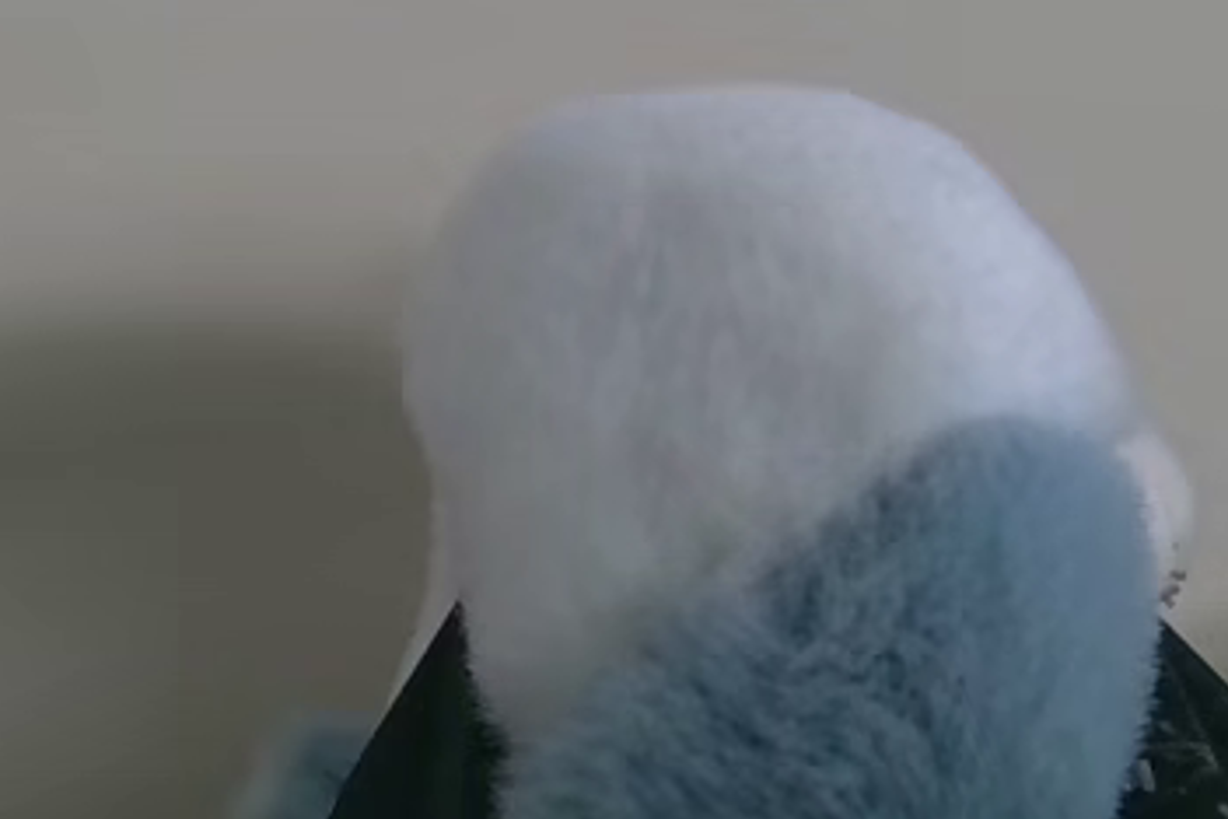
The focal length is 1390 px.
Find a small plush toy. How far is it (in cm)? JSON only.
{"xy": [809, 495], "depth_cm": 6.6}
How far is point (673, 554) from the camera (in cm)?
6.6
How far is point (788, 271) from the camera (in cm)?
7.1
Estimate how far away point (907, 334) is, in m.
0.068
